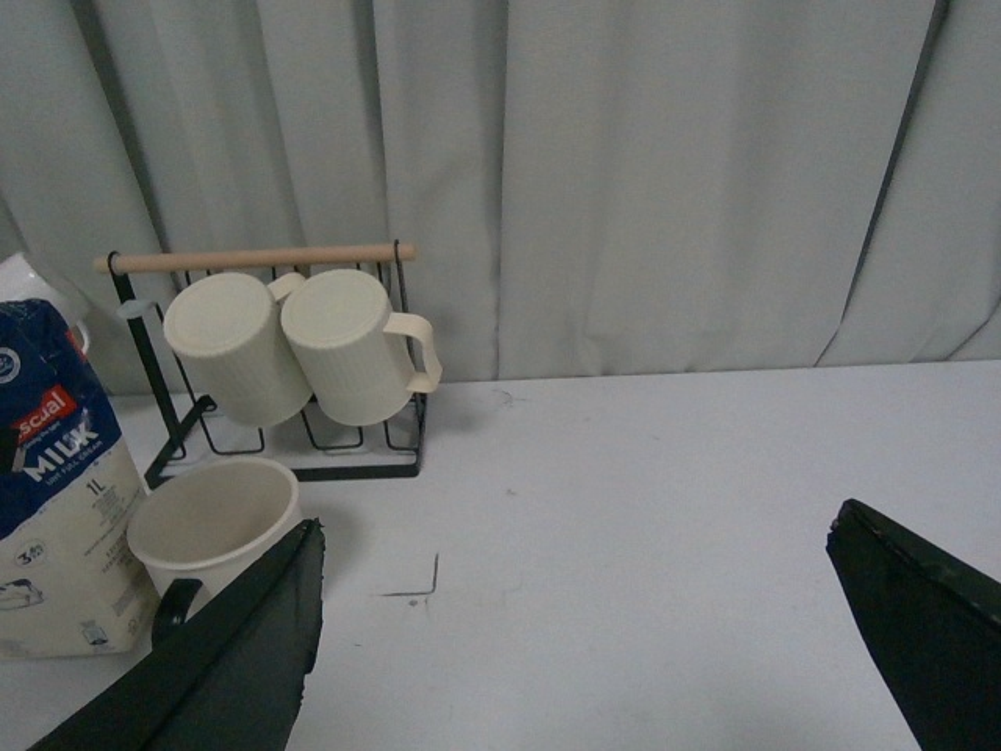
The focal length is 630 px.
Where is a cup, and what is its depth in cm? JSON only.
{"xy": [346, 335], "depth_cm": 41.3}
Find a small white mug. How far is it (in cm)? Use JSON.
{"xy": [216, 517], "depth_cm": 40.7}
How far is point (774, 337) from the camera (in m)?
0.609
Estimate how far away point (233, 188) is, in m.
0.504
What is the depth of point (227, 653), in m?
0.075
